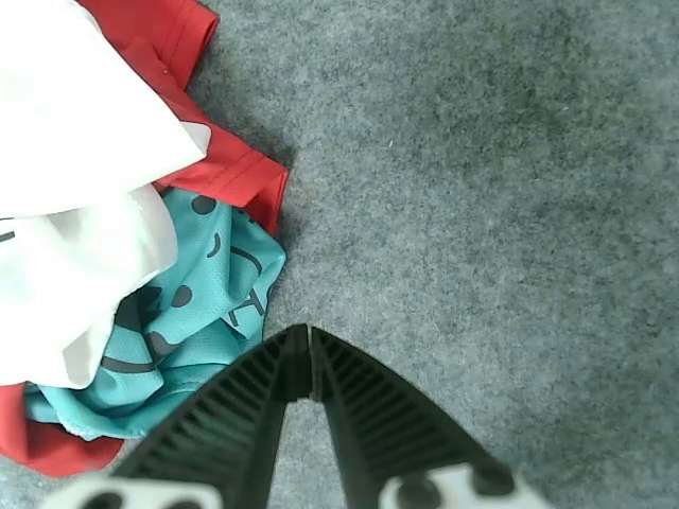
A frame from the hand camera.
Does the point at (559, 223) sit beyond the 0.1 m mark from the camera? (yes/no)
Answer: yes
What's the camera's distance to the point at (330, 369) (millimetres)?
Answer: 110 mm
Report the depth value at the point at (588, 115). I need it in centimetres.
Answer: 21.3 cm
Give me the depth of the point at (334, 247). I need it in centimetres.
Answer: 23.3 cm
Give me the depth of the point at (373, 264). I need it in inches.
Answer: 9.2 in
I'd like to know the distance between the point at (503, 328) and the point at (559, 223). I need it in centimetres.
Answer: 5.6 cm
